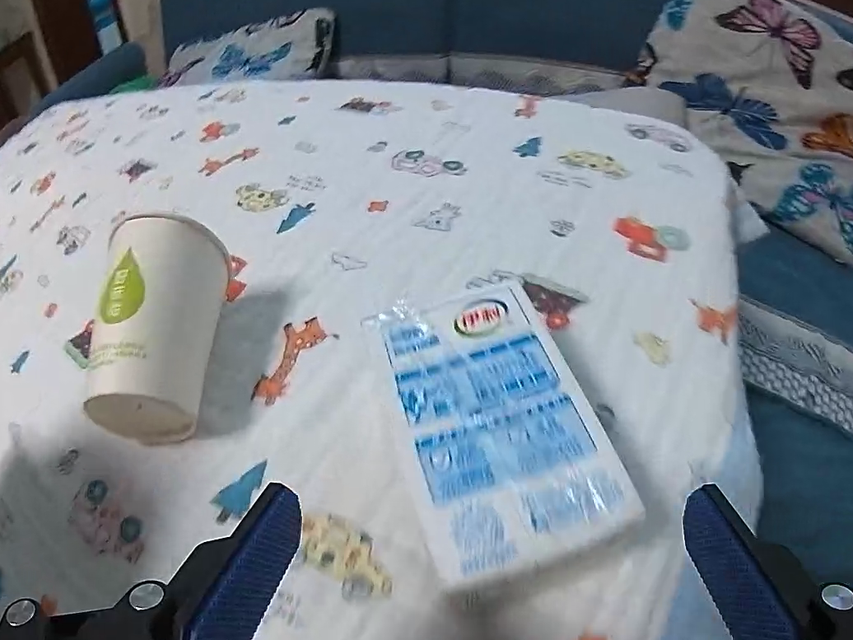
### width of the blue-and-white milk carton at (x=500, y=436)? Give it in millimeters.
I'd say 61 mm.

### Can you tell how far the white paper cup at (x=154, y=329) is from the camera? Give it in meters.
It's roughly 0.169 m from the lens.

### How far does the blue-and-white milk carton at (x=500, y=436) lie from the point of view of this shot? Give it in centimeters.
It's 15.5 cm away.

